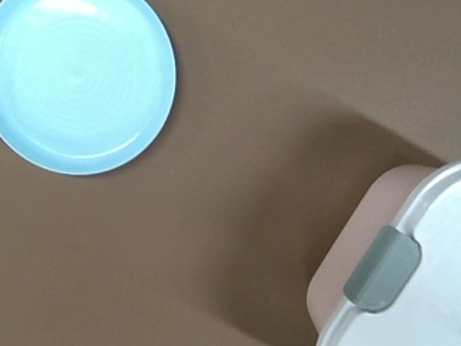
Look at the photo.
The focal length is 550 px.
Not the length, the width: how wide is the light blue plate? 18.6 cm
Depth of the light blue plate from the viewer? 51.3 cm
